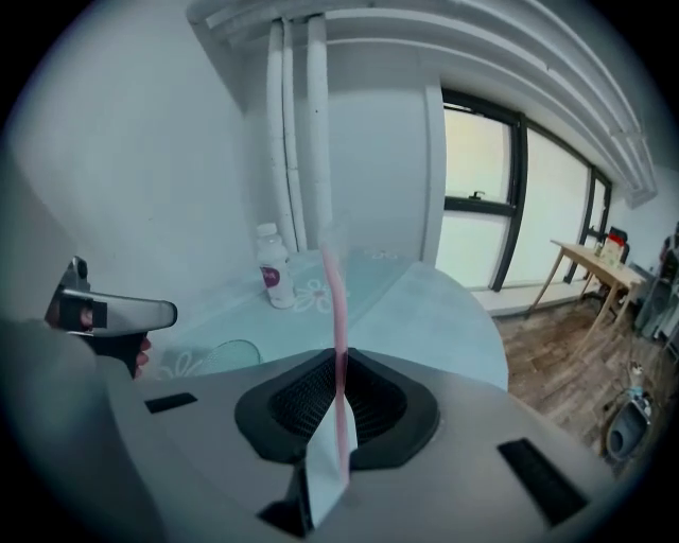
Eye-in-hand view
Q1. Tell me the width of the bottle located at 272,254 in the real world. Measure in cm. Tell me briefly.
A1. The bottle located at 272,254 measures 5.7 cm across.

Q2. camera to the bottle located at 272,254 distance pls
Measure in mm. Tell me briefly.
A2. The distance from the camera to the bottle located at 272,254 is 307 mm.

